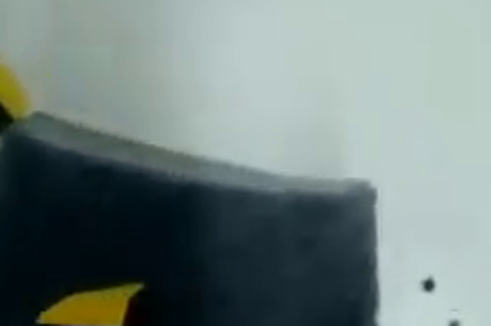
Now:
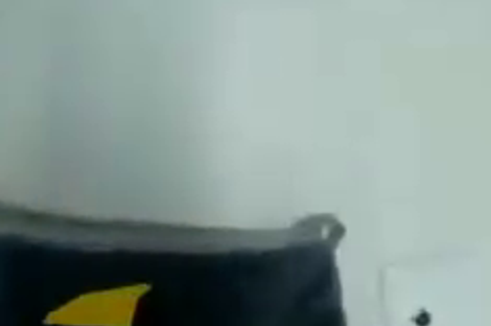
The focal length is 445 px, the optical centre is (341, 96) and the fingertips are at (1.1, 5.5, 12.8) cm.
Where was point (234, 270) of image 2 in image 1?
[289, 208]
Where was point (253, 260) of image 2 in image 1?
[310, 200]
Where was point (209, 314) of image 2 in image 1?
[256, 249]
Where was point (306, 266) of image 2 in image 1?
[353, 212]
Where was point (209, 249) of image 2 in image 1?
[265, 189]
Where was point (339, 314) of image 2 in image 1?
[373, 258]
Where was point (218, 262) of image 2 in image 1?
[275, 199]
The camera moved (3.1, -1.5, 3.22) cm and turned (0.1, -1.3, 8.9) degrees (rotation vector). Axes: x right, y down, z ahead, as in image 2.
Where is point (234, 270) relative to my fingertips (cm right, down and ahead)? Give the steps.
In image 1: (289, 208)
Lens distortion: too large to triangulate
Depth ~ 15.2 cm
Right of the camera ~ -4.0 cm
Down from the camera ~ 6.4 cm
Offset = (right, down, depth) - fingertips = (-4.0, 6.4, 15.2) - (1.1, 5.5, 12.8) = (-5.1, 0.9, 2.4) cm
Between the fingers? no
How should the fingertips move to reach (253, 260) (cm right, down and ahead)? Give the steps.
In image 1: (310, 200)
Lens distortion: large, but it has little effect on this depth
With the camera's turn undone = (310, 200) rotated by (-0.1, 1.3, -8.9) degrees = (337, 203)
Shift in x = 337 - 253 = 84 px
Pixels from centre = 337 - 341 = -4 px
Depth = (focal length * move right - pixels from centre * move ahead) / shift = (445 * 3.1 - (-4) * 3.22) / 84 = (1379.5 - (-12.88)) / 84 = 1392.38 / 84 = 16.6 cm
Right of the camera ~ -3.5 cm
Down from the camera ~ 6.5 cm
Offset = (right, down, depth) - fingertips = (-3.5, 6.5, 16.6) - (1.1, 5.5, 12.8) = (-4.6, 1.0, 3.8) cm
Between the fingers? no
